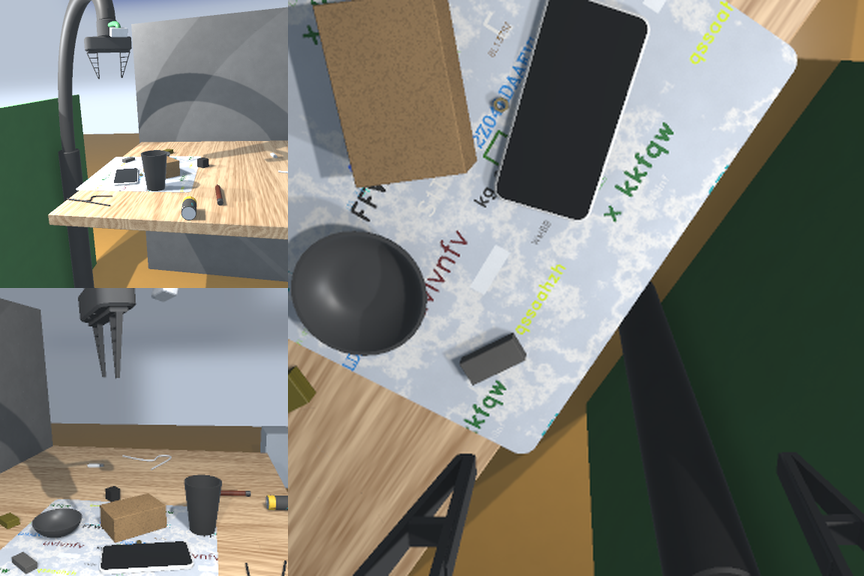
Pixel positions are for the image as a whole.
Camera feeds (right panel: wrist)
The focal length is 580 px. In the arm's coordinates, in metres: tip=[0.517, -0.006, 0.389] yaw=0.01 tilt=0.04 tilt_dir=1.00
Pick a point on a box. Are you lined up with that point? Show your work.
Box: pixel (396, 87)
Spot straight below the gripper: (587, 181)
Offset right in the picture ≈ -0.121 m
Offset up in the picture ≈ 0.069 m
Picture right, in the arm's axes = (cos(yaw), sin(yaw)) = (cos(0.01), sin(0.01)) = (1.000, 0.010)
Picture up, in the arm's axes = (-sin(yaw), cos(yaw)) = (-0.010, 1.000)
Move = offset right * picture right + offset up * picture up = -0.121 * (1.000, 0.010) + 0.069 * (-0.010, 1.000) = (-0.122, 0.068) m
Goal = tip + move = (0.517, -0.006) + (-0.122, 0.068) = (0.395, 0.062) m
Distance to move = sqrt((-0.122)^2 + 0.068^2) = 0.140 m
Lined up (within 0.02 m)? 0.140 >= 0.02, so no
